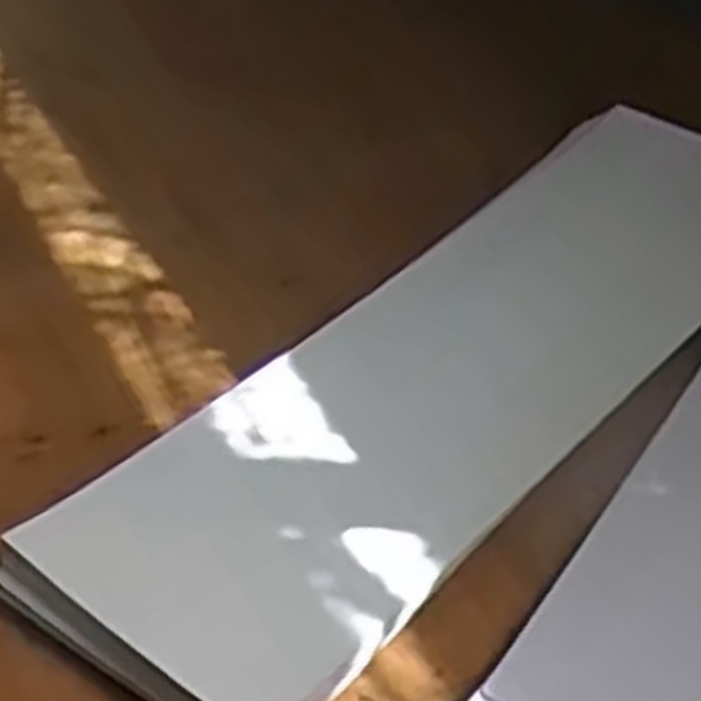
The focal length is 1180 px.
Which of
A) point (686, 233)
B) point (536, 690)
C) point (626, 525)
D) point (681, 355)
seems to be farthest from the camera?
point (686, 233)

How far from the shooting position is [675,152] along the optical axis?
103.7 centimetres

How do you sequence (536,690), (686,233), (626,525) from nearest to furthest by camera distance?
(536,690), (626,525), (686,233)

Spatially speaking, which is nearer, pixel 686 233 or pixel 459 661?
pixel 459 661

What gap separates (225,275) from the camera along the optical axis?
3.596 feet

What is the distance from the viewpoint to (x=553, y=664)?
0.664 m

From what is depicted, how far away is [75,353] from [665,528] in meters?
0.451

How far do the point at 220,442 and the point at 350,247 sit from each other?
42.2 centimetres

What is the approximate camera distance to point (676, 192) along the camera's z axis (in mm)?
1005

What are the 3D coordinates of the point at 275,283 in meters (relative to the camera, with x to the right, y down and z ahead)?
(-0.070, -0.062, 1.122)

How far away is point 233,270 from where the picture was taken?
1102 millimetres

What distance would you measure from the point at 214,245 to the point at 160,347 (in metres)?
0.188

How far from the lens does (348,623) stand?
26.61 inches

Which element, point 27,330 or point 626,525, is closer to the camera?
point 626,525

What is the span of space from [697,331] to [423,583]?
322mm

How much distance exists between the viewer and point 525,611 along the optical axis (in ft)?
2.292

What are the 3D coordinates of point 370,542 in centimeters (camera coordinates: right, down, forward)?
(1.2, 11.7, 71.7)

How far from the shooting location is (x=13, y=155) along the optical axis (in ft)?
4.041

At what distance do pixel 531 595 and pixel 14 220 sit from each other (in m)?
0.612

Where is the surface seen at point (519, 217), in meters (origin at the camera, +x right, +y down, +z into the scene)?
(0.139, -0.109, 0.979)

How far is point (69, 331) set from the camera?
2.976ft

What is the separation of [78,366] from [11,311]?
0.087 metres

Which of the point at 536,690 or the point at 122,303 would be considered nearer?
the point at 536,690
